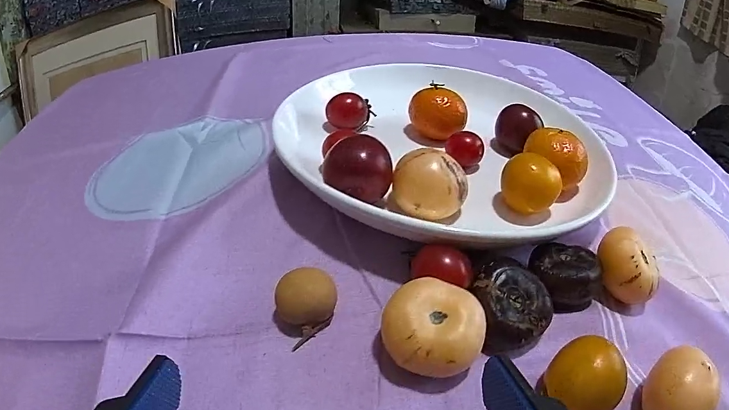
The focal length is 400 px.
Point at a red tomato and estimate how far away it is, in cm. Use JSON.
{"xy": [446, 264], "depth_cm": 18.4}
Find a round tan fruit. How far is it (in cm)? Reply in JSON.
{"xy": [432, 322], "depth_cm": 15.7}
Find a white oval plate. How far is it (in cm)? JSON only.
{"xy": [385, 76], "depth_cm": 35.8}
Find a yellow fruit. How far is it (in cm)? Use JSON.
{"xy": [585, 374], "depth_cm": 13.0}
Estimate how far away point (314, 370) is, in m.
0.174
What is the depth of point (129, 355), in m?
0.179
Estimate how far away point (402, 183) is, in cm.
22.2
